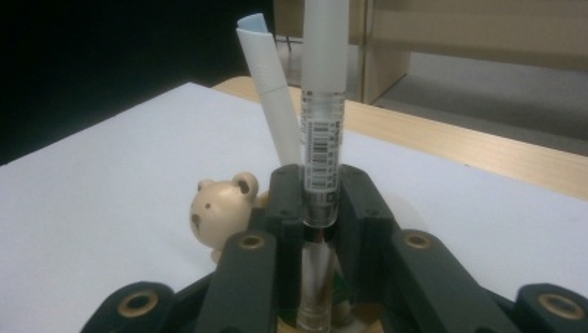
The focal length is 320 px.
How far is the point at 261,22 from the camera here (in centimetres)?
11.9

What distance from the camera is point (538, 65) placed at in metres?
1.291

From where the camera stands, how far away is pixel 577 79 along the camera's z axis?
1833mm

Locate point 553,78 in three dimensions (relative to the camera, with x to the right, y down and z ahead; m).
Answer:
(1.508, -0.512, 1.873)

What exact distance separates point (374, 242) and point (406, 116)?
0.347 meters

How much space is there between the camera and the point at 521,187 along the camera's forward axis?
247mm

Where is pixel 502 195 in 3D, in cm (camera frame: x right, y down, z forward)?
(15.7, 2.2, 24.2)

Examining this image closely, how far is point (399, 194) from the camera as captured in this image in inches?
9.97

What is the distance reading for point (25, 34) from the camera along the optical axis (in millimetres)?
642

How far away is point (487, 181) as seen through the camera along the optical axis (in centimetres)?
25.7

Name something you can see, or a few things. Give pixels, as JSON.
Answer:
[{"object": "barcode label", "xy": [320, 132]}]

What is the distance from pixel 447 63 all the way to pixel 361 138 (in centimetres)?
220.4

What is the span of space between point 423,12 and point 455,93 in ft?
2.063

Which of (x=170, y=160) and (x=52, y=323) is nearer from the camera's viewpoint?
(x=52, y=323)

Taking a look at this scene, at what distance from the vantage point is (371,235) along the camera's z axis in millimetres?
73

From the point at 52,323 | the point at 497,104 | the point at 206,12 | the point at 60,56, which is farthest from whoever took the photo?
the point at 497,104

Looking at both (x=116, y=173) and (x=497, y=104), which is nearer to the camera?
(x=116, y=173)

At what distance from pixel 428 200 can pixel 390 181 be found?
0.113 ft
